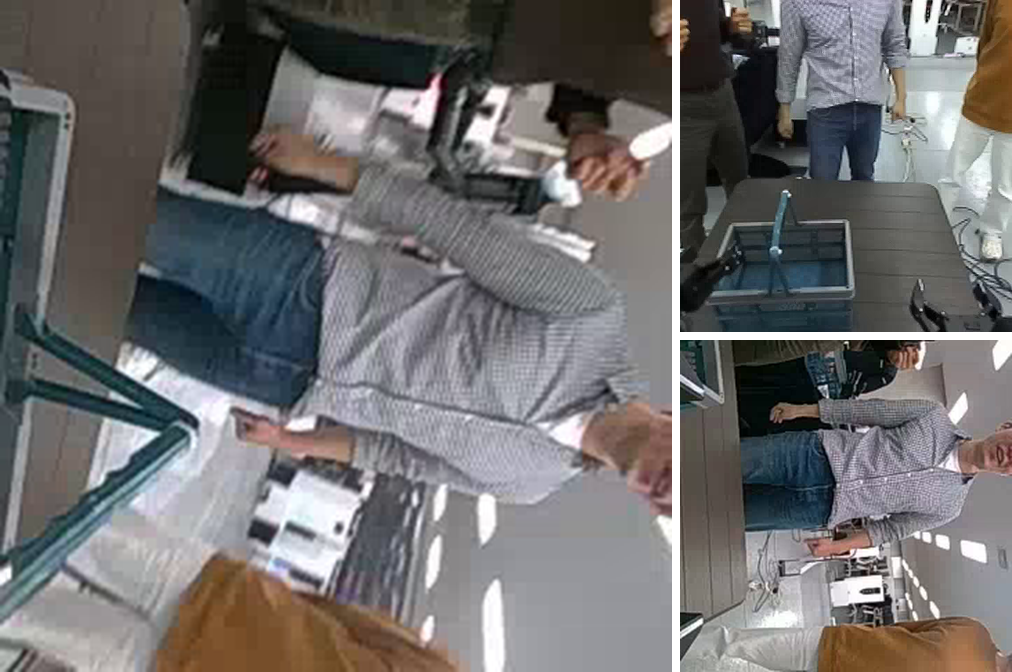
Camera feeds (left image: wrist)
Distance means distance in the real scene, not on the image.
The spot at (432, 37) and the spot at (236, 281) sit about 0.503 m from each other.
The spot at (432, 37) lies at roughly 0.976 m from the camera.
The camera is separated from the spot at (194, 354) by 1.143 m.
The distance from the camera to the spot at (236, 281) is 1.027 m.
Looking at the spot at (451, 180) and the spot at (368, 340), what sits nearer the lens is the spot at (368, 340).
distance from the spot at (368, 340) to the spot at (194, 354) is roughly 0.344 m
A string stretched from the spot at (586, 399) to the spot at (451, 180) would measure 1.007 m.
